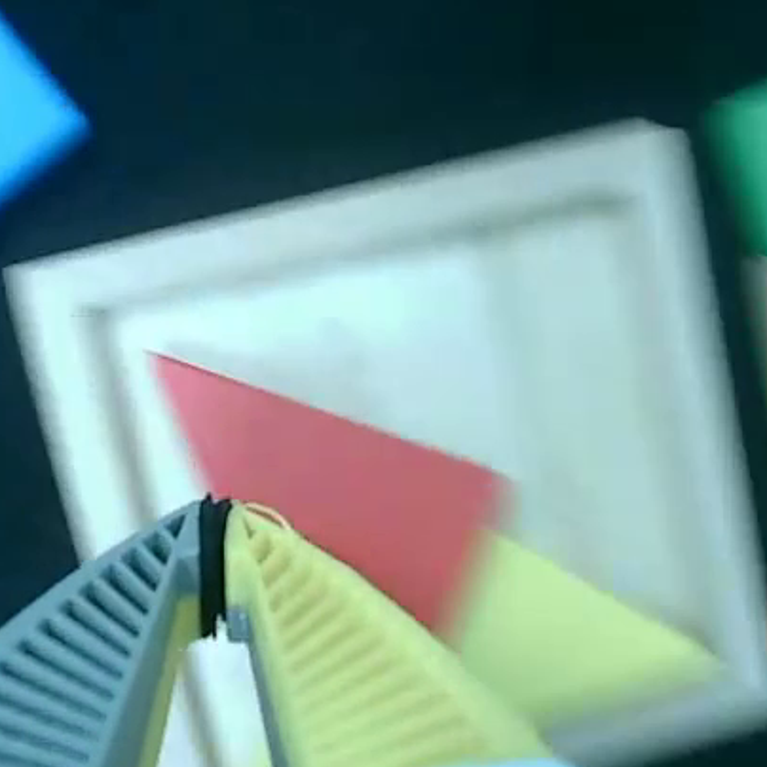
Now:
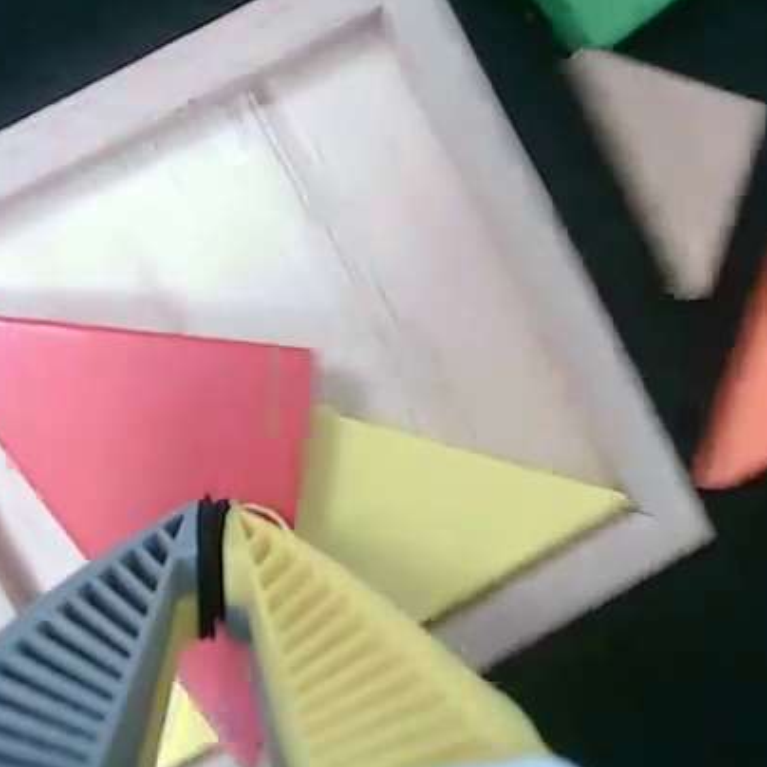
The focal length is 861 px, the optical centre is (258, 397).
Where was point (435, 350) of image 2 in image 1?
[590, 495]
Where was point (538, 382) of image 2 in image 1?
[673, 547]
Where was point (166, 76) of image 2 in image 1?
[422, 197]
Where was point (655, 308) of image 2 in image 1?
out of view
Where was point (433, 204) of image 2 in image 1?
[622, 365]
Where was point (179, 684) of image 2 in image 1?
hidden
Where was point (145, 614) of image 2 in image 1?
on the gripper
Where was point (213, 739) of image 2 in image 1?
out of view
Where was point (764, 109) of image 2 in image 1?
out of view
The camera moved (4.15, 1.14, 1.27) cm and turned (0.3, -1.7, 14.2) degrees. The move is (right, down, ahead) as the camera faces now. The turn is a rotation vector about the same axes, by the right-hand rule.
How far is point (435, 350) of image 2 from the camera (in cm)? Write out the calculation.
Match in image 1: (590, 495)
Lens distortion: small
With the camera's turn undone = (590, 495) rotated by (-0.3, 1.7, -14.2) degrees = (634, 412)
Disparity in x = 634 − 435 = 199 px
Pixels from centre = 634 − 258 = 376 px
Depth = (focal length × move right − pixels from centre × move ahead) ÷ disparity = (861 × 4.15 − 376 × 1.27) ÷ 199 = (3573.15 − 477.52) ÷ 199 = 3095.63 ÷ 199 = 15.6 cm
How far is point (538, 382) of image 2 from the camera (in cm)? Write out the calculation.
Match in image 1: (673, 547)
Lens distortion: small
With the camera's turn undone = (673, 547) rotated by (-0.3, 1.7, -14.2) degrees = (730, 443)
Disparity in x = 730 − 538 = 192 px
Pixels from centre = 730 − 258 = 472 px
Depth = (focal length × move right − pixels from centre × move ahead) ÷ disparity = (861 × 4.15 − 472 × 1.27) ÷ 192 = (3573.15 − 599.44) ÷ 192 = 2973.71 ÷ 192 = 15.5 cm
